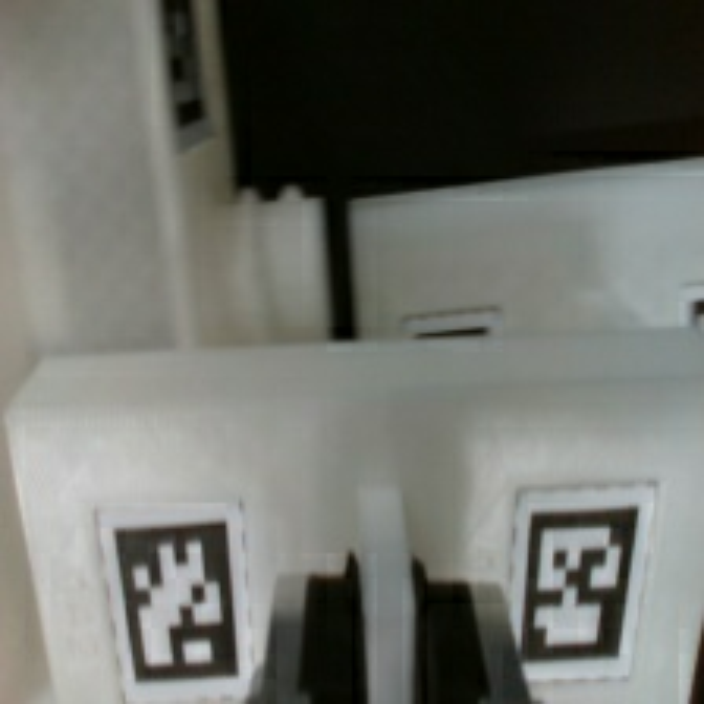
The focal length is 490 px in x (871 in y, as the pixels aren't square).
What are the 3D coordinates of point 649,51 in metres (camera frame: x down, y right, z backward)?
(-0.044, 0.078, -0.133)

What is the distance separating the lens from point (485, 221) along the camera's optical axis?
14.0 centimetres

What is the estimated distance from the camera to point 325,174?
0.452ft

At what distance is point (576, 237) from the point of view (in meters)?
0.14

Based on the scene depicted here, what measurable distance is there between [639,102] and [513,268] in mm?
41

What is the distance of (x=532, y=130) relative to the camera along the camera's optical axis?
136mm

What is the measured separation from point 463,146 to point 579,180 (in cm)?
3.3

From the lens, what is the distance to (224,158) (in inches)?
5.31

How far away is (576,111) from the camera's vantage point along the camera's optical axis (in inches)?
5.33

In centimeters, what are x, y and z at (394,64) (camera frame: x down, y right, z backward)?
(-4.2, 1.0, -13.3)

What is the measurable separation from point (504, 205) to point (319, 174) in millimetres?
52

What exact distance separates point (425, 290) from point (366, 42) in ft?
0.14

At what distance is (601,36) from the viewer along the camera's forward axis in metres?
0.13

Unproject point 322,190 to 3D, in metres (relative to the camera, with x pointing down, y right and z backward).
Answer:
(-0.025, -0.010, -0.138)

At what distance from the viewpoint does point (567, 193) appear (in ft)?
0.45

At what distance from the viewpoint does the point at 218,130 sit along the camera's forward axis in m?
0.13

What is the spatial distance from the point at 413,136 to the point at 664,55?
2.68 inches

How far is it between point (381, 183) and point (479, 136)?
2.8 cm
